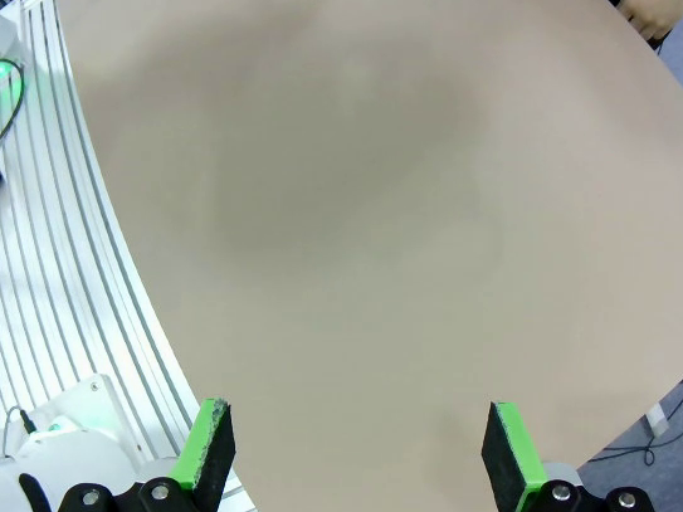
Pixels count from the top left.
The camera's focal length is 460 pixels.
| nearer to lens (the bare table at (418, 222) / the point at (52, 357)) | The bare table at (418, 222) |
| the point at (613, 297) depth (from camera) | 345 mm |
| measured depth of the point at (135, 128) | 408 mm |
